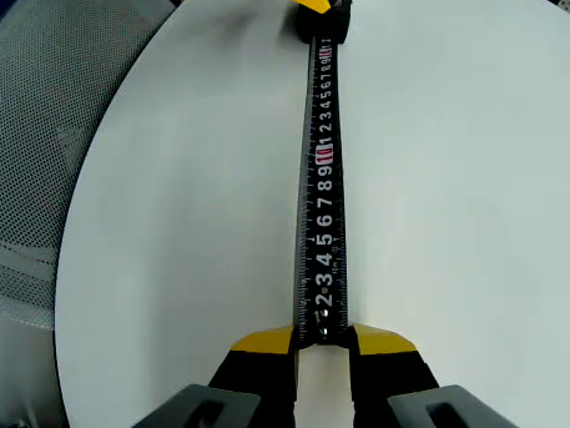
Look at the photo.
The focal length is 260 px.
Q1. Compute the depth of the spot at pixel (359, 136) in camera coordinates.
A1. The depth is 16.2 centimeters.

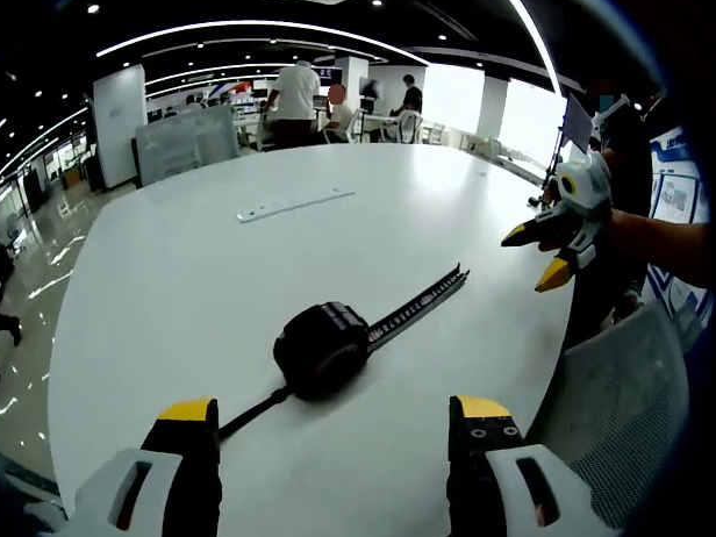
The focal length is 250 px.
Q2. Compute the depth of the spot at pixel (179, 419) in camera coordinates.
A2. The depth is 6.6 centimeters.

